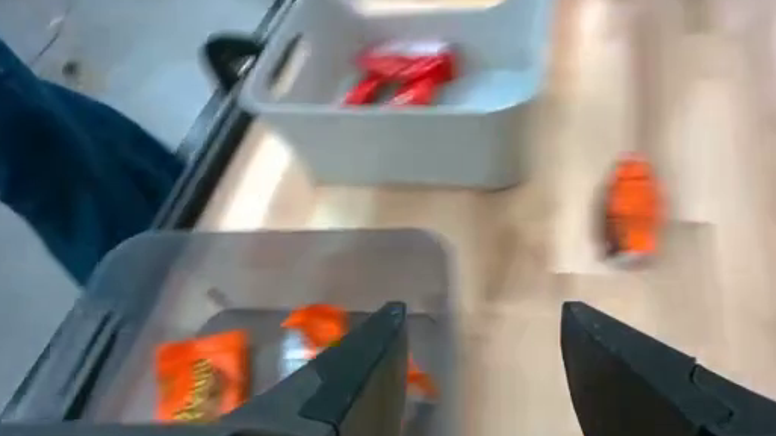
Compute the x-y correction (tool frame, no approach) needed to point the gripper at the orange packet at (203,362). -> 14.9 centimeters left and 11.0 centimeters down
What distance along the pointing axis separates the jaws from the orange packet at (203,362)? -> 14.3 centimeters
